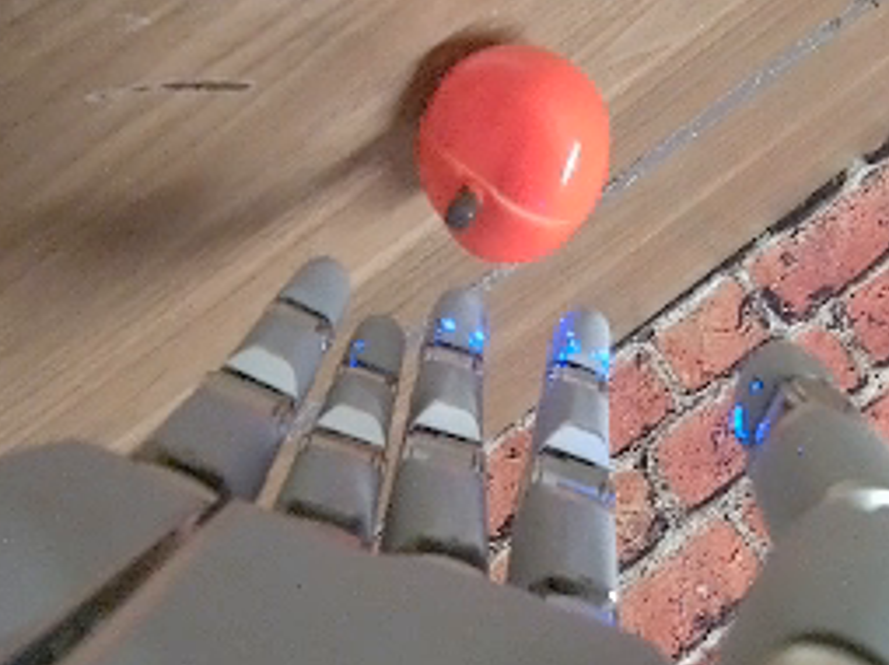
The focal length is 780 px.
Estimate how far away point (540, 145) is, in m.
0.21
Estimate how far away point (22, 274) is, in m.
0.19
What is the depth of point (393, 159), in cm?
24.8
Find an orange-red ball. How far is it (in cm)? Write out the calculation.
Position in the image: (516, 131)
Edge pixels: (418, 154), (607, 154)
Size in pixels = 607 - 418 = 189 px
Physical size ≈ 5.4 cm
Depth = focal length × physical size / size in pixels = 780 × 5.4 / 189 = 22.3 cm
